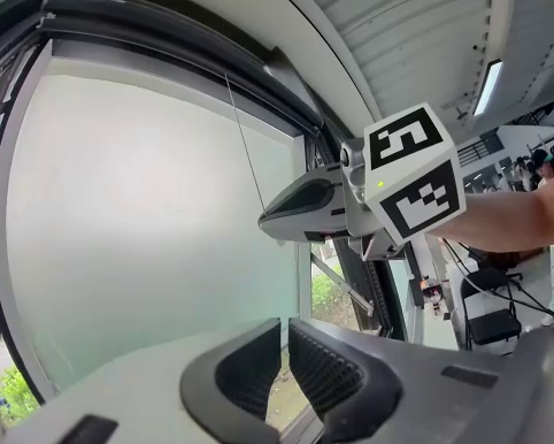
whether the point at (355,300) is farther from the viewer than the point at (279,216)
Yes
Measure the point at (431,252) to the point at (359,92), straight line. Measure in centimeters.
Roughly 241.8 cm
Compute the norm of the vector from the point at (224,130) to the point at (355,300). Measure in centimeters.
Roughly 66.8 cm
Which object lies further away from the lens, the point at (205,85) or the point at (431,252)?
The point at (431,252)
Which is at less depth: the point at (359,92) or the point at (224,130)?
The point at (224,130)
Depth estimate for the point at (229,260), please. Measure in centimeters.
Roughly 43.8 cm
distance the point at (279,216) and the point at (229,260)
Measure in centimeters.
Roughly 30.1 cm
